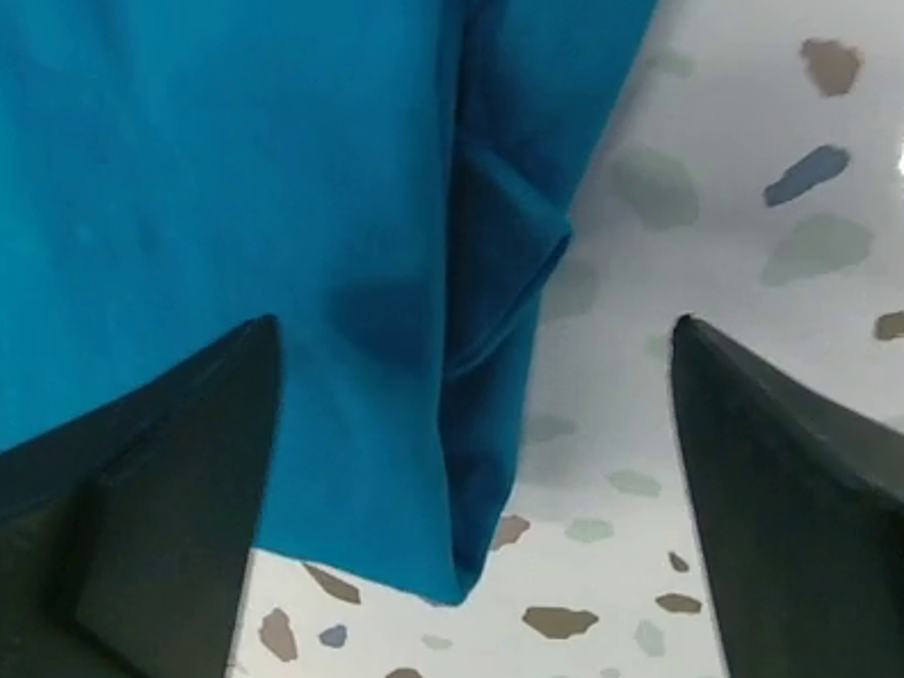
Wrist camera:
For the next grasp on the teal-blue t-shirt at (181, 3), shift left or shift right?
left
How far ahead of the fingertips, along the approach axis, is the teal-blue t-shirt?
0.054 m
